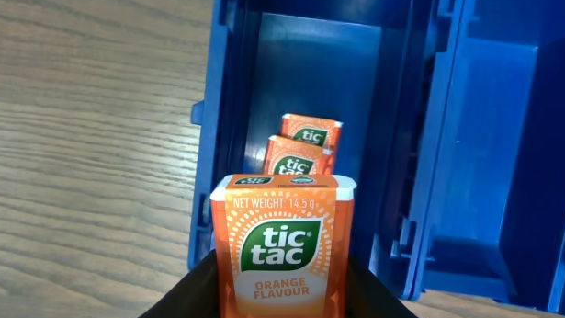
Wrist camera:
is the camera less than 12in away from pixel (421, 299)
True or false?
True.
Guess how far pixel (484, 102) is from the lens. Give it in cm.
I'd estimate 19.9cm.
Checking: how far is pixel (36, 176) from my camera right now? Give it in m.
I'd say 0.212m.
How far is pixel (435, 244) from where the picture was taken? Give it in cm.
About 20.3cm.
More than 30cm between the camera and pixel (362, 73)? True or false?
False.
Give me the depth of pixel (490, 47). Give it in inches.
About 7.7in from the camera.
